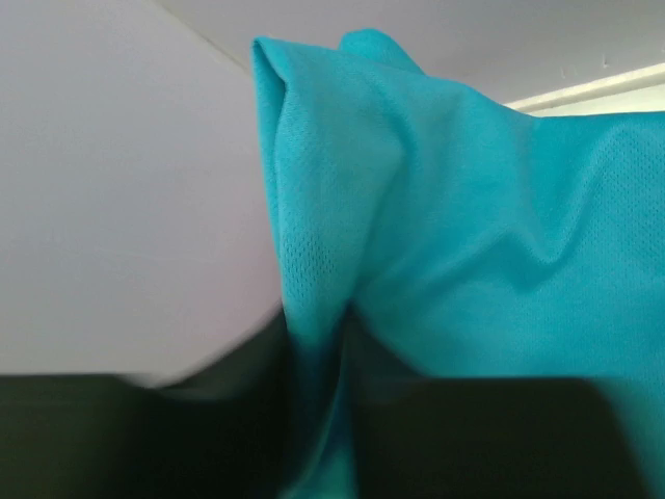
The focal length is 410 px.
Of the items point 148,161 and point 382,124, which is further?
point 148,161

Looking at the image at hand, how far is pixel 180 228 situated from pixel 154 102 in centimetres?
8.3

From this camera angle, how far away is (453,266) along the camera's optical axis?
0.166 metres

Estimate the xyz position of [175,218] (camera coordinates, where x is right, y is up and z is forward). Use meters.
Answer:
(-0.107, 0.024, 0.271)

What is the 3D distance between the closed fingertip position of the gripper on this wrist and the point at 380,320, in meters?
0.025

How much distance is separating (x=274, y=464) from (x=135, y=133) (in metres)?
0.226

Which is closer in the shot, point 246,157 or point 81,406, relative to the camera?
point 81,406

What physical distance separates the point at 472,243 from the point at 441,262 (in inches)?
0.64

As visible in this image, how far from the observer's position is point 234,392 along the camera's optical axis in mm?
67

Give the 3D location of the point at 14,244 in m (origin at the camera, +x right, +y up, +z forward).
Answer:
(-0.161, 0.005, 0.202)

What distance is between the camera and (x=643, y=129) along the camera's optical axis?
167 millimetres

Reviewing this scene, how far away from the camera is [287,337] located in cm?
11.3

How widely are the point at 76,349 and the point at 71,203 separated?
0.265 ft

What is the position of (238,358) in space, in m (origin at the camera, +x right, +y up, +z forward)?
(-0.021, -0.023, 0.090)

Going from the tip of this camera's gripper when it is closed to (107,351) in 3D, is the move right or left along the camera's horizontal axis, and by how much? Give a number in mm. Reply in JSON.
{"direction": "left", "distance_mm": 126}

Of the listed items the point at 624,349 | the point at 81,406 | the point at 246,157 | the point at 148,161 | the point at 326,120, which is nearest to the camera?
the point at 81,406

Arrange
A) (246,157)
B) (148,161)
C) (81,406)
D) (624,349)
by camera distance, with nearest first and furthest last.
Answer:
(81,406)
(624,349)
(148,161)
(246,157)

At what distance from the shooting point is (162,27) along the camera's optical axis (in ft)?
0.878

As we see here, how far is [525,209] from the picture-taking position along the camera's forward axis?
0.178 meters

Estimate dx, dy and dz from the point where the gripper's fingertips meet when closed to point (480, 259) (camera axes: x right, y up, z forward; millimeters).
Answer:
(67, 17, 22)

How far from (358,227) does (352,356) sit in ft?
0.147

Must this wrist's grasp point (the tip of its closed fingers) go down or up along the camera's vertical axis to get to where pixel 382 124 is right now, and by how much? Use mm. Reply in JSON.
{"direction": "up", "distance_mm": 63}

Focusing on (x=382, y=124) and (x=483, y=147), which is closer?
(x=382, y=124)

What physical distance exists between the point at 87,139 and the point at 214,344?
0.153 m

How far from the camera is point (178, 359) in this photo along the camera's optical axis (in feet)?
0.878

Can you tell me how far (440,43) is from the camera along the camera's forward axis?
269mm

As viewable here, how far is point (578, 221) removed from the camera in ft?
0.563
